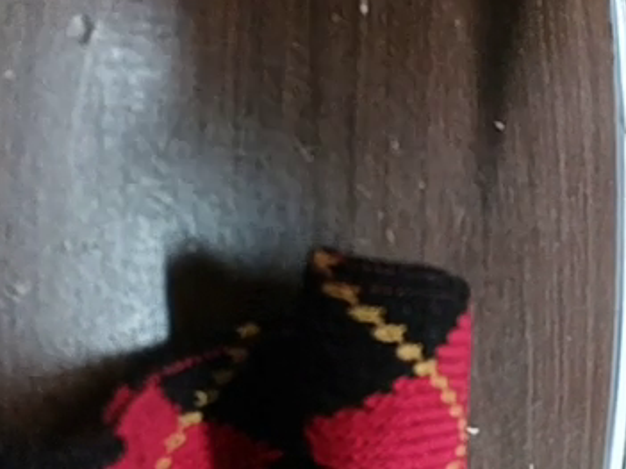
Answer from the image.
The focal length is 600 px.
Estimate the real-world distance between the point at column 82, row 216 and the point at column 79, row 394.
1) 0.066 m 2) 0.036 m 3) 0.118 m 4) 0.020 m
4) 0.020 m
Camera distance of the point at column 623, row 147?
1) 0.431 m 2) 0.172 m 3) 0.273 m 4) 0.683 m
2) 0.172 m
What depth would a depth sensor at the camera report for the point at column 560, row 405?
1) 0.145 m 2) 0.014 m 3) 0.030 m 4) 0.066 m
1) 0.145 m
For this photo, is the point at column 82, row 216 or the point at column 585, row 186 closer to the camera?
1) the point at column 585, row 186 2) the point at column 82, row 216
2) the point at column 82, row 216
